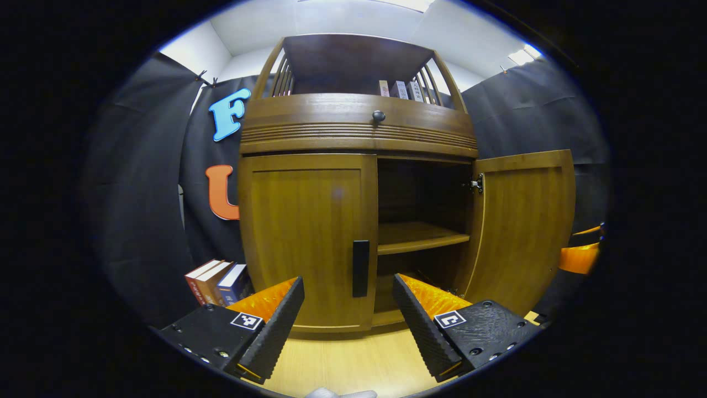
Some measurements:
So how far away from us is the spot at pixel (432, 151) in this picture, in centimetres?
roughly 32 centimetres

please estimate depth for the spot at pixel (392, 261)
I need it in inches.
roughly 28 inches

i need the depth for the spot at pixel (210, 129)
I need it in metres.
roughly 0.63 metres

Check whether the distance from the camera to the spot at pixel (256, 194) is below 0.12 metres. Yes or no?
no

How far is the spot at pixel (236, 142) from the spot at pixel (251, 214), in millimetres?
roughly 631 millimetres

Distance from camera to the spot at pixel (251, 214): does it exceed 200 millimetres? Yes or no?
yes

